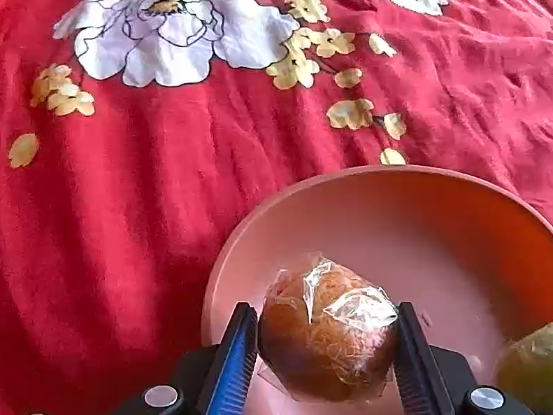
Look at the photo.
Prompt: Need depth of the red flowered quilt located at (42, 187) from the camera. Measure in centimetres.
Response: 14.8 cm.

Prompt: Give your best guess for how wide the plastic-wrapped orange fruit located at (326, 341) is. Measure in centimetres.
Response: 3.5 cm.

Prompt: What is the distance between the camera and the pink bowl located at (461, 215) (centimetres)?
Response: 18.2 cm.

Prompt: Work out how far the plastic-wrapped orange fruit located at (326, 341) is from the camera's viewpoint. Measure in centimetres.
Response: 10.0 cm.

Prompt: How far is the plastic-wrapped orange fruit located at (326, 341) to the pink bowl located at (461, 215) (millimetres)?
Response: 106 mm.

